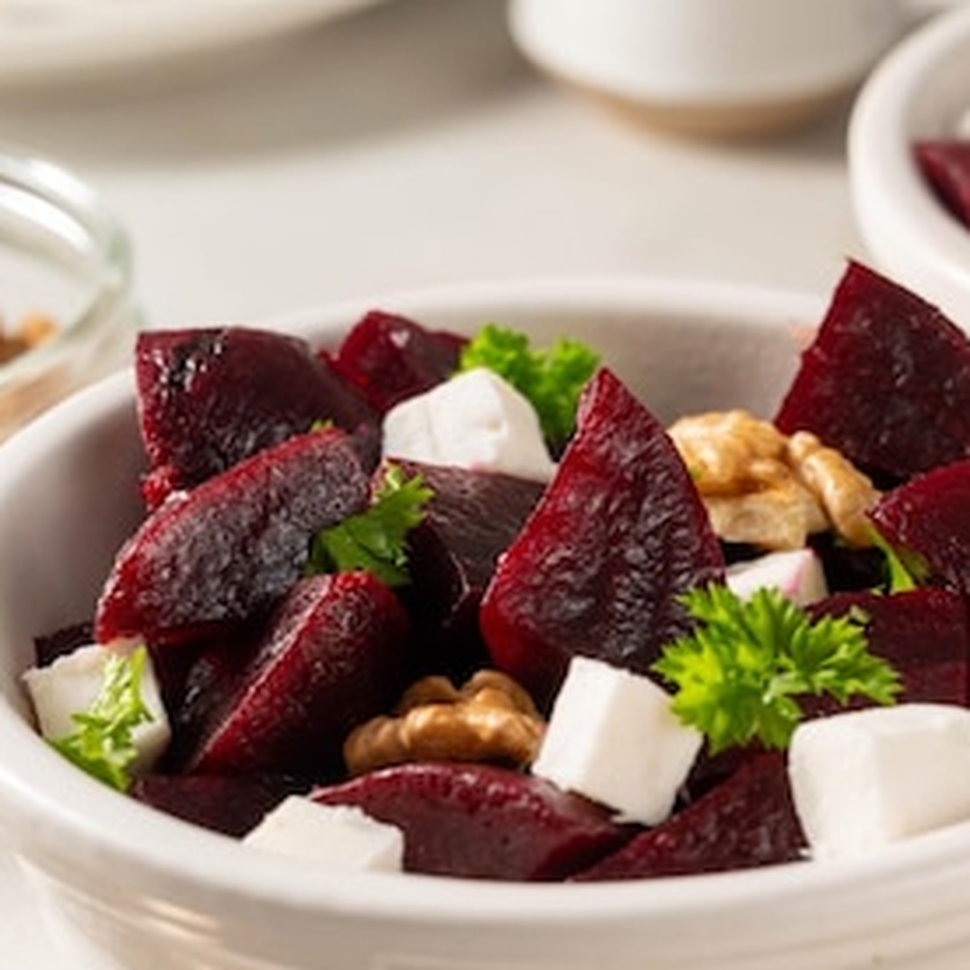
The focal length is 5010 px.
the fresh parsley leaf near (765, 667) maximum length (centimetres)	3
direct distance the white cheese cube near (884, 775)–the diced beetroot piece near (600, 548) (centimetres)	6
